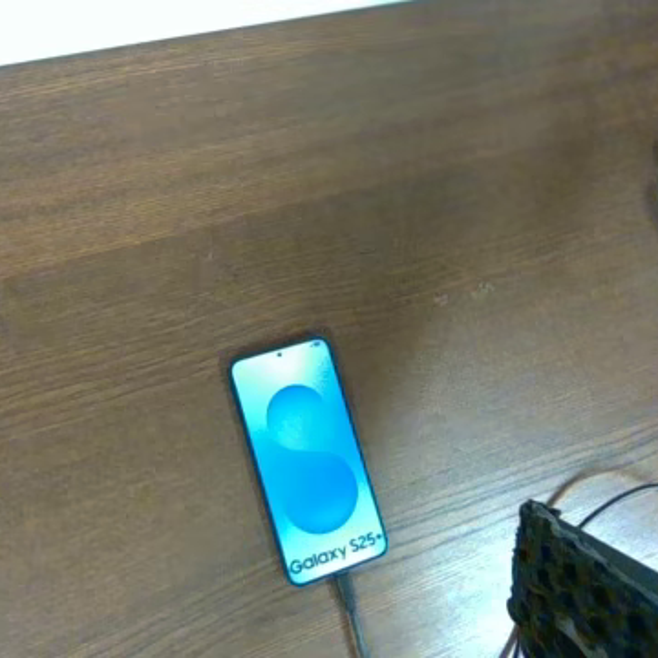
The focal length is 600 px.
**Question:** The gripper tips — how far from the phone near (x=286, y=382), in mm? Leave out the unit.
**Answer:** 321

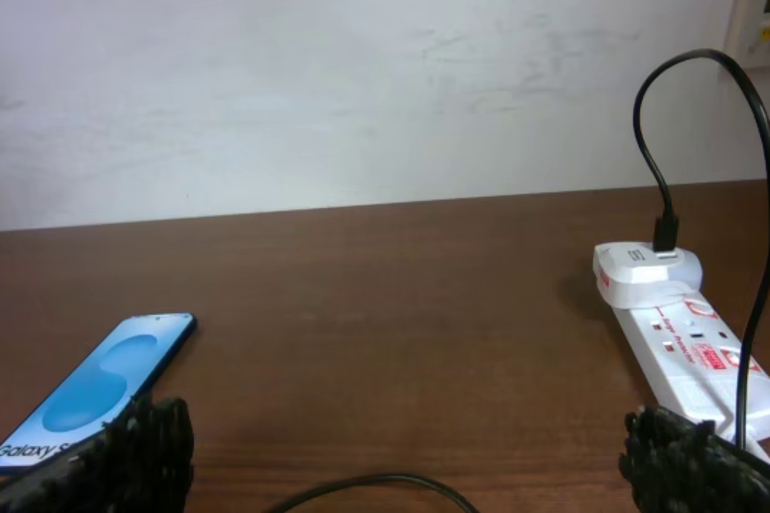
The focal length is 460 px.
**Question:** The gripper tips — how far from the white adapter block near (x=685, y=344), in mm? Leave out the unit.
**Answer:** 283

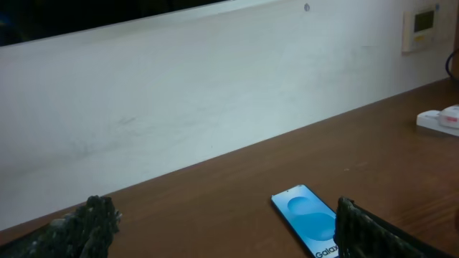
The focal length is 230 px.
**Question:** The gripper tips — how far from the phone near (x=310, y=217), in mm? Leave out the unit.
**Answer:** 336

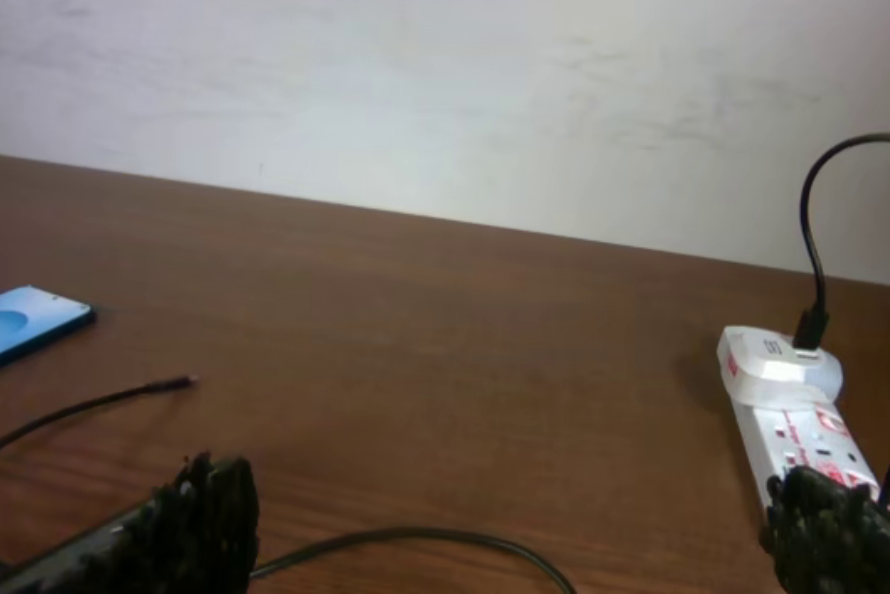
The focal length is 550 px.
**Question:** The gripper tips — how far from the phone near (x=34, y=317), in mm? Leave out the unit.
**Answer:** 446

